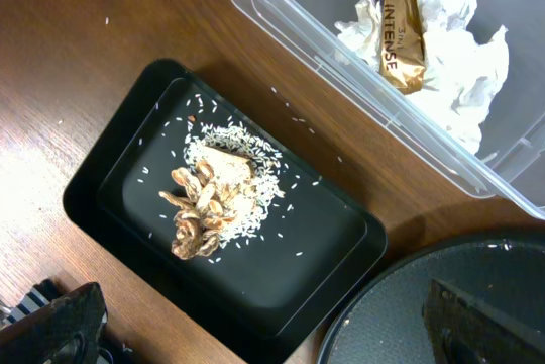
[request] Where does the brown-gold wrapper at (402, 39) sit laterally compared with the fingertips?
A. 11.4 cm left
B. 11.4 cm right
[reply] B. 11.4 cm right
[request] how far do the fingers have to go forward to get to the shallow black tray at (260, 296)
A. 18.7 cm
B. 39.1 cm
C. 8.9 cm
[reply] A. 18.7 cm
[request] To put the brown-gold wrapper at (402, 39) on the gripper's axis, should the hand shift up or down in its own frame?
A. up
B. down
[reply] A. up
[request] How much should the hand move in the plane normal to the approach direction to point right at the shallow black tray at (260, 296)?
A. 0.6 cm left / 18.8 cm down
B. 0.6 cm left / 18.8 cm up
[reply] A. 0.6 cm left / 18.8 cm down
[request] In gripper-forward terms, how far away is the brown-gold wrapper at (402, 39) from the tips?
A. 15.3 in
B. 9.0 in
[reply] B. 9.0 in
